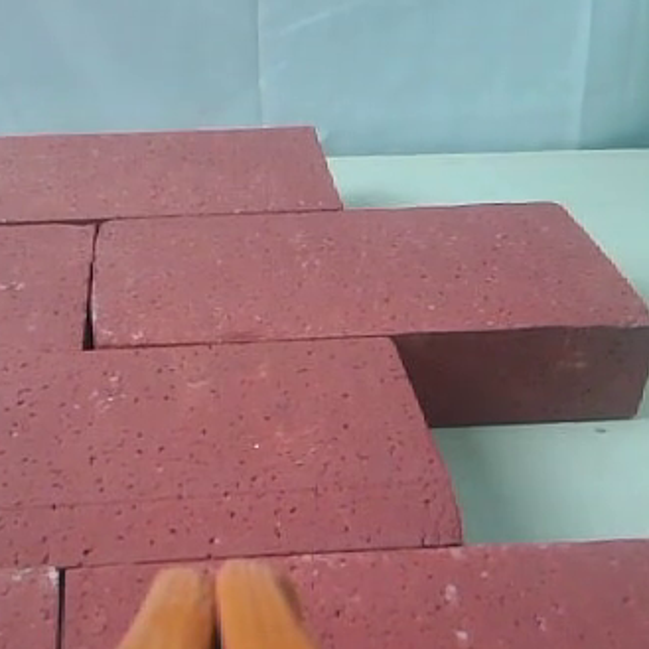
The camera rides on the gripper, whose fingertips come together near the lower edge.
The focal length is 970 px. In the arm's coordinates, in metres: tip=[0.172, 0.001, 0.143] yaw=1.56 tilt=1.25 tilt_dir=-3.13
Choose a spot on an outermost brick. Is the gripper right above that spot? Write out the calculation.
Outermost brick: pixel (375, 283)
Spot straight below the gripper: below the picture
Gap right in the picture ≈ 0.064 m
Gap up in the picture ≈ 0.285 m
Picture right, in the arm's axes = (cos(yaw), sin(yaw)) = (cos(1.56), sin(1.56)) = (0.011, 1.000)
Picture up, in the arm's axes = (-sin(yaw), cos(yaw)) = (-1.000, 0.011)
Move = gap right × picture right + gap up × picture up = 0.064 × (0.011, 1.000) + 0.285 × (-1.000, 0.011) = (-0.284, 0.067) m
New position = tip + move = (0.172, 0.001) + (-0.284, 0.067) = (-0.112, 0.068) m
Distance to move = √((-0.284)² + 0.067²) = 0.292 m
Lined up (within 0.02 m)? 0.292 ≥ 0.02, so no
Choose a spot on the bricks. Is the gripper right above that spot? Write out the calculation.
Bricks: pixel (72, 450)
Spot straight below the gripper: below the picture
Gap right in the picture ≈ -0.056 m
Gap up in the picture ≈ 0.172 m
Picture right, in the arm's axes = (cos(yaw), sin(yaw)) = (cos(1.56), sin(1.56)) = (0.011, 1.000)
Picture up, in the arm's axes = (-sin(yaw), cos(yaw)) = (-1.000, 0.011)
Move = gap right × picture right + gap up × picture up = -0.056 × (0.011, 1.000) + 0.172 × (-1.000, 0.011) = (-0.173, -0.054) m
New position = tip + move = (0.172, 0.001) + (-0.173, -0.054) = (-0.001, -0.053) m
Distance to move = √((-0.173)² + (-0.054)²) = 0.181 m
Lined up (within 0.02 m)? 0.181 ≥ 0.02, so no
